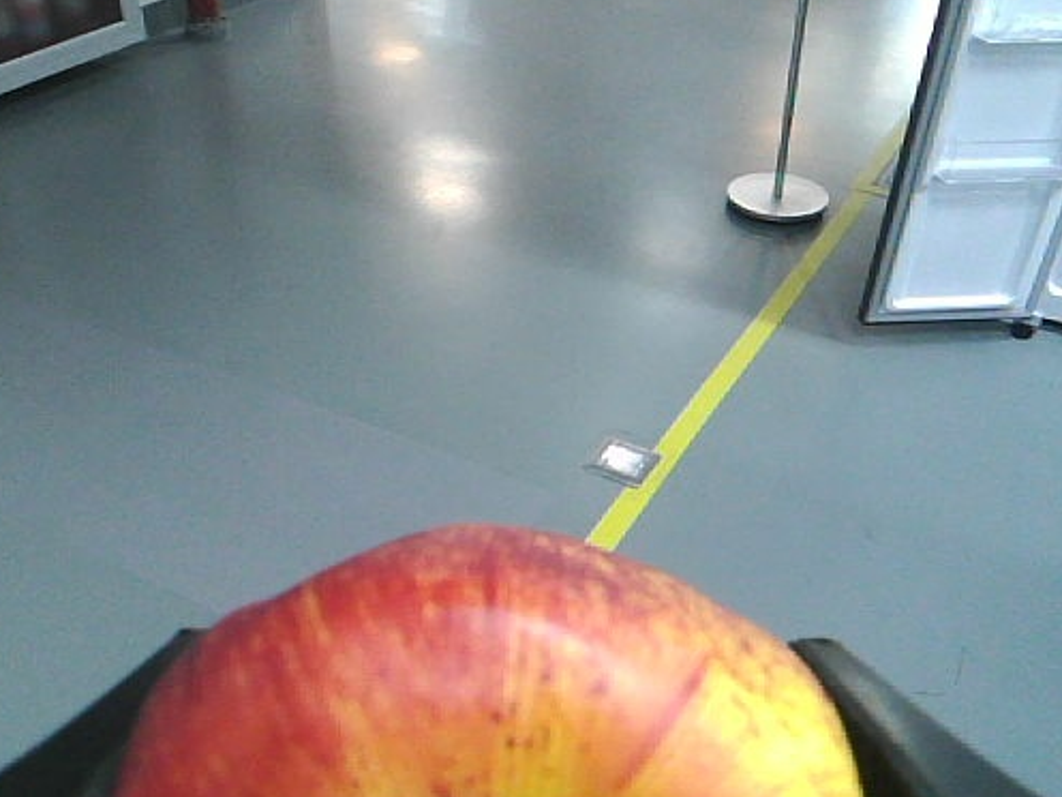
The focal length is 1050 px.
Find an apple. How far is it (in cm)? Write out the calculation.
Pixel: (489, 759)
Opposite edges: (125, 759), (851, 759)
Apparent span = 851 − 125 = 726 px
True span ≈ 6.2 cm
Distance from the camera = focal length × true span ÷ apparent span = 1050 × 6.2 ÷ 726 = 9.0 cm
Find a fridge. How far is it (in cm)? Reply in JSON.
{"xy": [1045, 181], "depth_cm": 210.9}
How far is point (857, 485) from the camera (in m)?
1.95
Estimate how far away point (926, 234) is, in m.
2.18
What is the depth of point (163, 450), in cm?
200.6
